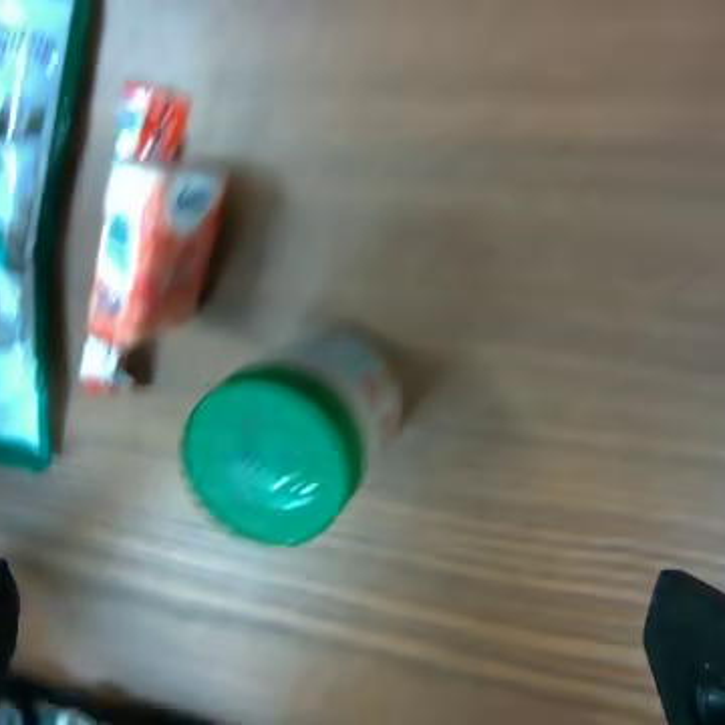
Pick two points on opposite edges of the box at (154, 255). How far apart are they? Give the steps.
Real span ≈ 14.5 cm
Opposite edges: (132, 381), (183, 95)
Span in the image = √((183 − 132)² + (381 − 95)²) = 291 px
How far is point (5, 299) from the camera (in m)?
0.334
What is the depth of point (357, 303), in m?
0.292
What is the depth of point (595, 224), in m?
0.251
